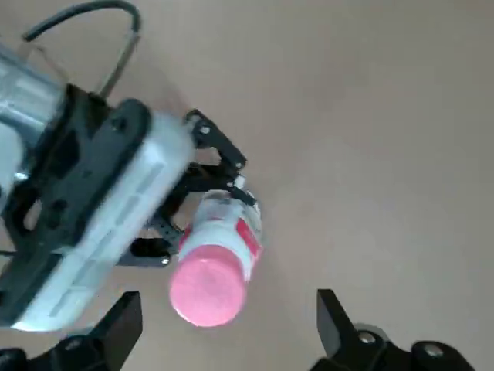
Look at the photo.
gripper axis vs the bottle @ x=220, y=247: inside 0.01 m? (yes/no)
no

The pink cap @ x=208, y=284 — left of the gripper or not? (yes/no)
yes

